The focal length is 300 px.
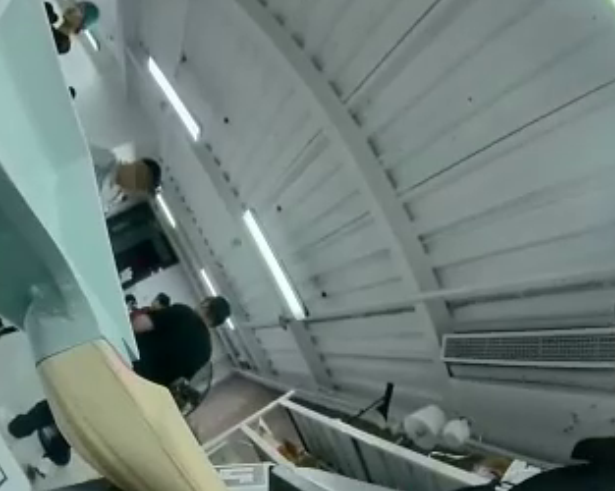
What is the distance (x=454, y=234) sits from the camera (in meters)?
2.014

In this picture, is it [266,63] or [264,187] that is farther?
[264,187]

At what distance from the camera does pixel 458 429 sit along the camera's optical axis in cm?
135.5

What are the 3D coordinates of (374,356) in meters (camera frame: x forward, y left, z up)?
(3.020, -0.731, -1.105)

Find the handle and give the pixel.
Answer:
[150, 458]

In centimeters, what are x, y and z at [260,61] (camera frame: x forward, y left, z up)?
(264.0, 32.9, 168.1)

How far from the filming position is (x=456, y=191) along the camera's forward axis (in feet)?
6.230

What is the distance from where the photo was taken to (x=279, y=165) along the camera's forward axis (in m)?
3.094

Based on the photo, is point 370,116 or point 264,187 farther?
point 264,187

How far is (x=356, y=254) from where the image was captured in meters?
2.770

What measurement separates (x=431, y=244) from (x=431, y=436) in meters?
1.253

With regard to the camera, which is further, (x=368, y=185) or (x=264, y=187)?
(x=264, y=187)

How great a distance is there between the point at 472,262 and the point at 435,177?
0.572 meters

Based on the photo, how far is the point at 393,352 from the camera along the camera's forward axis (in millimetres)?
2777

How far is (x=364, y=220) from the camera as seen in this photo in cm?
256.6

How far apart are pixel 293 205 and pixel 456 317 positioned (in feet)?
6.013

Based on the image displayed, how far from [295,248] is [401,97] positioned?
1.966m

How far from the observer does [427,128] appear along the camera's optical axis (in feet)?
6.212
